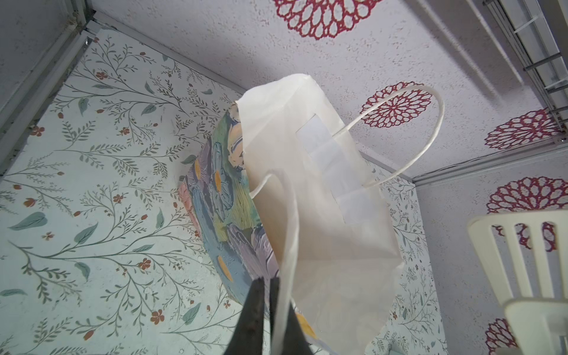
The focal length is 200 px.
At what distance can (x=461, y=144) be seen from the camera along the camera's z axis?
67.0 centimetres

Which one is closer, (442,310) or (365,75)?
(365,75)

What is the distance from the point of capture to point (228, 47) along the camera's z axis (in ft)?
1.49

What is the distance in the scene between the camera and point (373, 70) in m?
0.47

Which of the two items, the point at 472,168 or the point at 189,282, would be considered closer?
the point at 189,282

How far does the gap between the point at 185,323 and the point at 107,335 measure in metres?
0.10

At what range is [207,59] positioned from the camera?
481mm

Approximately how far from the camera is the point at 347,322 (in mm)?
164

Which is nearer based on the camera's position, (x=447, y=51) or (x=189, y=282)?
(x=189, y=282)

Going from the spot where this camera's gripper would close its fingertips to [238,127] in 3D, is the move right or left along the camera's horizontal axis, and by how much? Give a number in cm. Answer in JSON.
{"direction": "left", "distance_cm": 2.2}

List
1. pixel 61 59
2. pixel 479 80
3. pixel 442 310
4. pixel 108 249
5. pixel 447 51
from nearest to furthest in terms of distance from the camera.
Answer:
pixel 108 249 → pixel 61 59 → pixel 447 51 → pixel 479 80 → pixel 442 310

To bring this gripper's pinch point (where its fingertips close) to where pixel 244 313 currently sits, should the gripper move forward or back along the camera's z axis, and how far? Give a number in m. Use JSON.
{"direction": "back", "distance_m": 0.024}

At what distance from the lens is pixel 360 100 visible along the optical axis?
554mm

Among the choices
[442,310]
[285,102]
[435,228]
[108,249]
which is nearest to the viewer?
[285,102]

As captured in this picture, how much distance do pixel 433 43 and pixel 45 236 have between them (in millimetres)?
734

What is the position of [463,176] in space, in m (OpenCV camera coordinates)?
(0.764, 0.001, 0.768)

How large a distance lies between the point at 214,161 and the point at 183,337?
290mm

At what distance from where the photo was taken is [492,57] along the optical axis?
1.363ft

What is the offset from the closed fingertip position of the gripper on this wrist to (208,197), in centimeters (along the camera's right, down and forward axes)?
(-6.7, -2.8, 12.9)

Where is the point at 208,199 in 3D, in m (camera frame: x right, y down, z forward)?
(-0.067, 0.025, 0.223)

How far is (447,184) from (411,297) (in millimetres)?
471

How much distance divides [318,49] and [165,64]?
33.5cm

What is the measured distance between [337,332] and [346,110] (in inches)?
21.86

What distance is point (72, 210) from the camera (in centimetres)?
28.7

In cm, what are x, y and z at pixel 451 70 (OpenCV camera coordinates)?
(42.0, -22.4, 45.0)

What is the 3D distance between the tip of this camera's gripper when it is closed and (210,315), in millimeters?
312

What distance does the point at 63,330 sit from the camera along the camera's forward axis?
0.25 meters
